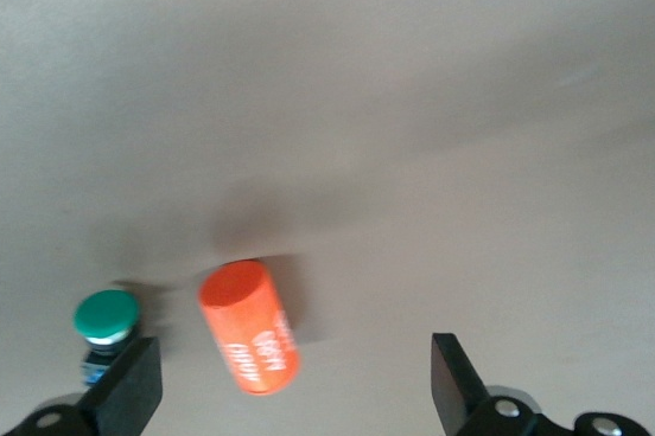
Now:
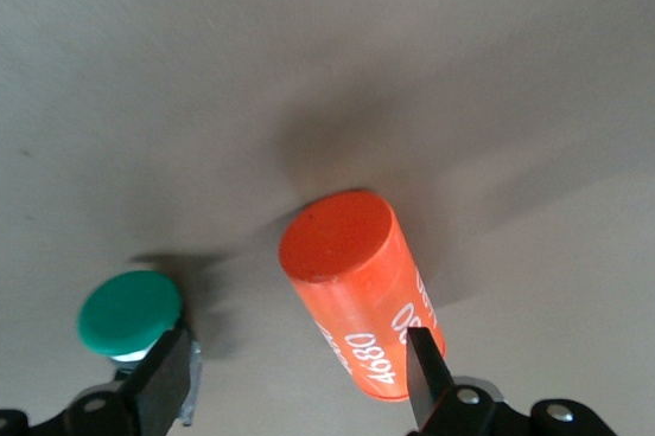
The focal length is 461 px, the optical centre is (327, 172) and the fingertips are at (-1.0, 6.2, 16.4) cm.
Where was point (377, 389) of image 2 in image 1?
[248, 383]
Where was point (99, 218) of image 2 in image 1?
[99, 254]
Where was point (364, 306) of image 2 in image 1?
[240, 326]
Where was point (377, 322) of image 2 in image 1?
[249, 338]
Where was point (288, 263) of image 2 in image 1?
[202, 295]
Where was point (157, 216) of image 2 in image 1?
[134, 258]
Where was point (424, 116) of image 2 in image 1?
[293, 224]
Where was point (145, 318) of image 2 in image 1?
[114, 318]
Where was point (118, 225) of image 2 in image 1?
[109, 260]
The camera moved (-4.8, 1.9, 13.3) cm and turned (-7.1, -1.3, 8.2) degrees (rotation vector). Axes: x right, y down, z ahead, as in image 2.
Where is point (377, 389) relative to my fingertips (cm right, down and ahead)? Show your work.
Match in image 1: (248, 383)
Lens distortion: small
Corrected for the turn = (248, 383) rotated by (7.1, 1.3, -8.2) degrees = (288, 325)
Parallax in x = 288 − 377 = -89 px
Pixels from centre = 288 − 327 = -39 px
Depth = (focal length × move right − pixels from centre × move ahead) ÷ parallax = (461 × (-4.8) − (-39) × 13.3) ÷ (-89) = (-2212.8 − (-518.7)) ÷ (-89) = -1694.1 ÷ (-89) = 19.0 cm
Right of the camera = (x − centre x) × depth ÷ focal length = (377 − 327) × 19.0 ÷ 461 = 2.1 cm
Down from the camera = (y − centre y) × depth ÷ focal length = (389 − 172) × 19.0 ÷ 461 = 8.9 cm
Offset = (right, down, depth) − fingertips = (2.1, 8.9, 19.0) − (-1.0, 6.2, 16.4) = (3.1, 2.7, 2.6) cm
Is that point where the fingertips would close? no
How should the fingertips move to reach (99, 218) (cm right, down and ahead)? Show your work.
Match in image 1: (99, 254)
Lens distortion: small
Corrected for the turn = (99, 254) rotated by (7.1, 1.3, -8.2) degrees = (125, 226)
Parallax in x = 125 − 99 = 26 px
Pixels from centre = 125 − 327 = -202 px
Depth = (focal length × move right − pixels from centre × move ahead) ÷ parallax = (461 × (-4.8) − (-202) × 13.3) ÷ 26 = (-2212.8 − (-2686.6)) ÷ 26 = 473.8 ÷ 26 = 18.2 cm
Right of the camera = (x − centre x) × depth ÷ focal length = (99 − 327) × 18.2 ÷ 461 = -9.0 cm
Down from the camera = (y − centre y) × depth ÷ focal length = (218 − 172) × 18.2 ÷ 461 = 1.8 cm
Offset = (right, down, depth) − fingertips = (-9.0, 1.8, 18.2) − (-1.0, 6.2, 16.4) = (-8.0, -4.4, 1.8) cm
Is that point where the fingertips would close? no
